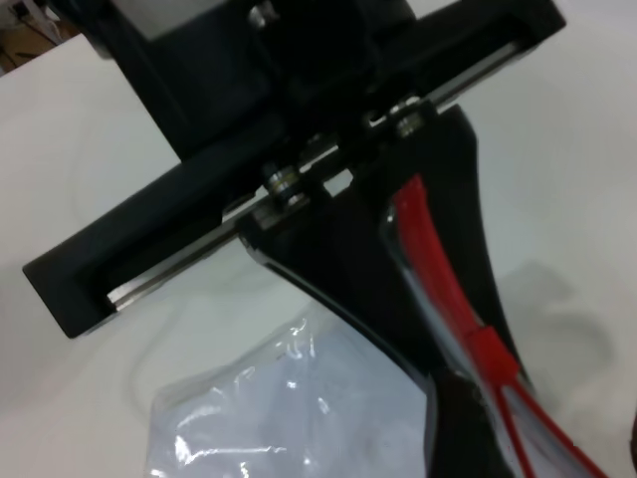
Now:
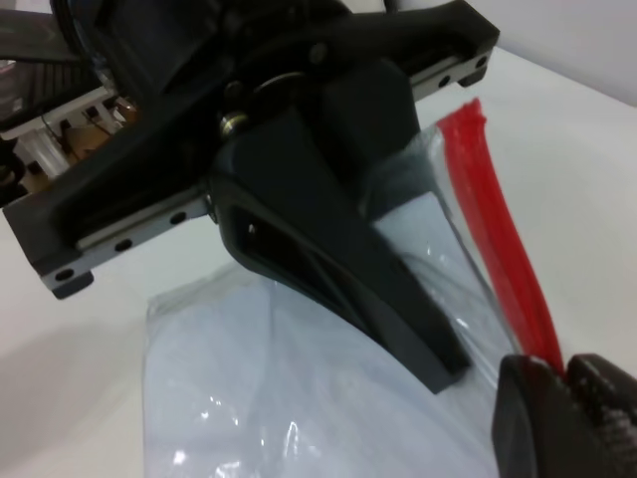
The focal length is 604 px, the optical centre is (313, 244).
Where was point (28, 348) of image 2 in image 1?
[0, 300]
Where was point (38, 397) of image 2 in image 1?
[17, 357]
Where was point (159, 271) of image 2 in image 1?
hidden
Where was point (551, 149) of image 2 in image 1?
[586, 78]
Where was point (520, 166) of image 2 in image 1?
[551, 97]
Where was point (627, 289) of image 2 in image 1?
out of view
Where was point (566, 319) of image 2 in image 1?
[617, 271]
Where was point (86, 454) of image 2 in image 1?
[79, 421]
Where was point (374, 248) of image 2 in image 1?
moved
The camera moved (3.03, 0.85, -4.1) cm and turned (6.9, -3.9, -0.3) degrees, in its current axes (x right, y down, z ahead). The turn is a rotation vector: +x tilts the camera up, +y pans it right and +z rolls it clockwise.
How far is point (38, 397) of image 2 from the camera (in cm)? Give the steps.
In image 1: (17, 357)
Lens distortion: small
With the camera's turn undone = (17, 357) rotated by (-6.9, 3.9, 0.3) degrees = (58, 428)
Disparity in y = 428 − 397 = 31 px
Pixels from centre = 428 − 244 = 184 px
Depth = (focal length × move down − pixels from centre × move ahead) ÷ disparity = (604 × 0.85 − 184 × (-4.1)) ÷ 31 = (513.4 − (-754.4)) ÷ 31 = 1267.8 ÷ 31 = 40.9 cm
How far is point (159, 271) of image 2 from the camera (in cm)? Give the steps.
In image 1: hidden, so can't triangulate
Depth by eye ≈ 45.2 cm
